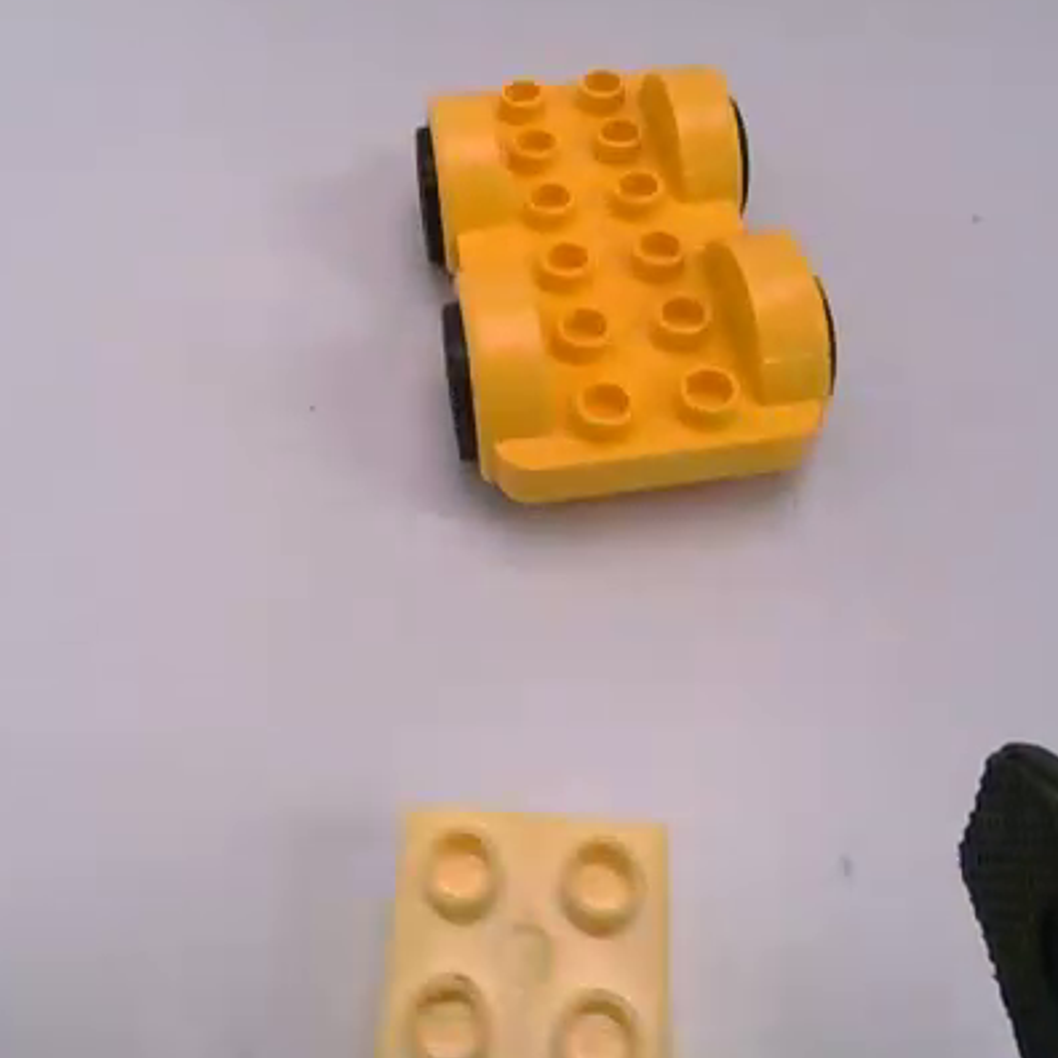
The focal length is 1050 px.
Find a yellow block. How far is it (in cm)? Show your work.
Pixel: (530, 947)
Endpoints: (394, 939), (666, 939)
Apparent size = 666 - 394 = 272 px
True size ≈ 3.1 cm
Depth = focal length * true size / apparent size = 1050 * 3.1 / 272 = 12.0 cm
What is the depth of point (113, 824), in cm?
14.8
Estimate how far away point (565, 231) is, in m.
0.190
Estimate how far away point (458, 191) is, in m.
0.191
